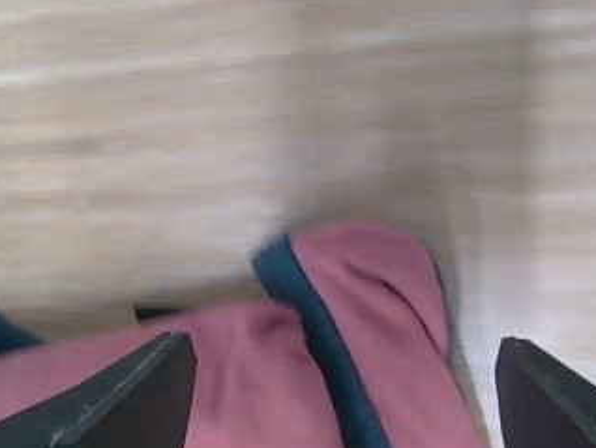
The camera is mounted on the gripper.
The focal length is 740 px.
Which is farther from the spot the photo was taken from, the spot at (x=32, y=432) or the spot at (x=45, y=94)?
the spot at (x=45, y=94)
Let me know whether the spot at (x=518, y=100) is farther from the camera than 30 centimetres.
nope
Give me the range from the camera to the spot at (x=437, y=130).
18.8 centimetres
